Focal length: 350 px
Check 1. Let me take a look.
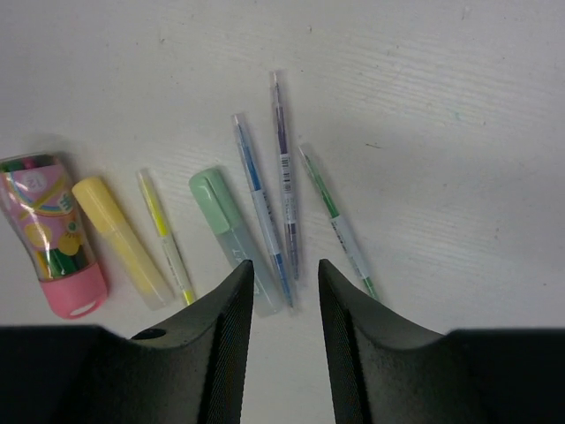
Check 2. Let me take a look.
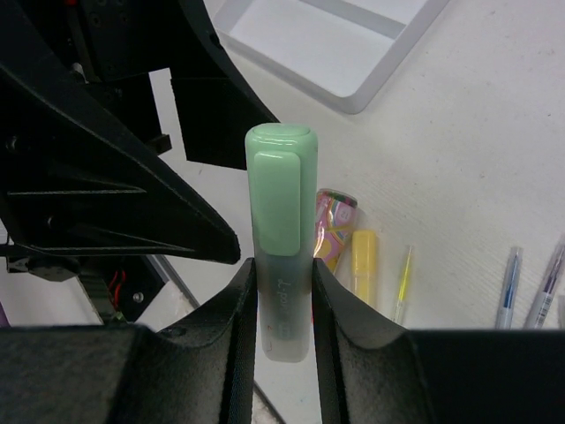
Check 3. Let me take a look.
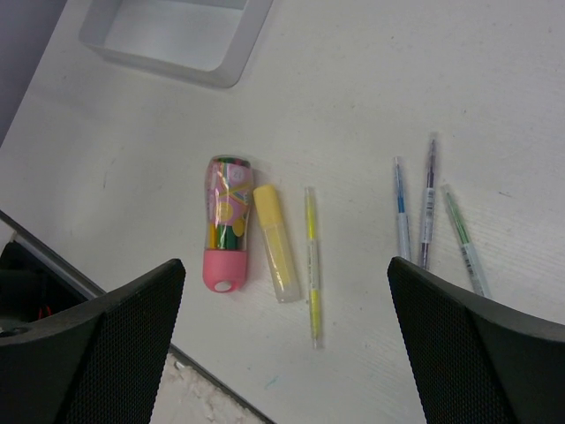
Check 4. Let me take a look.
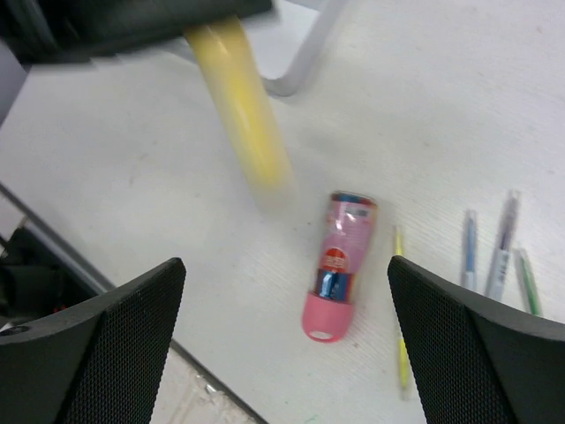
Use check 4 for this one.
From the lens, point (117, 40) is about 12.0 cm away.
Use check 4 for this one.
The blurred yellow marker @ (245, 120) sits 15.2 cm from the camera.
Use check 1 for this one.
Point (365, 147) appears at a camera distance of 22.4 cm.
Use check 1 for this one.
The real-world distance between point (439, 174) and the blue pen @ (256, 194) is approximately 12.1 cm.
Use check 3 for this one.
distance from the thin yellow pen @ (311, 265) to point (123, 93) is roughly 36.3 cm
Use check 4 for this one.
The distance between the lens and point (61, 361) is 7.1 cm.
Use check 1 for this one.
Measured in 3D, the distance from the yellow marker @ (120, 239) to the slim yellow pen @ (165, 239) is 3.5 cm.
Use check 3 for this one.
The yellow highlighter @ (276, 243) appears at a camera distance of 33.8 cm.
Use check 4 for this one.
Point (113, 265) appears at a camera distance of 41.5 cm.
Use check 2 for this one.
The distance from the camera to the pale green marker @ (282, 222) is 11.7 cm.
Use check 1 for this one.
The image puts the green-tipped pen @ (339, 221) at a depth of 23.3 cm.
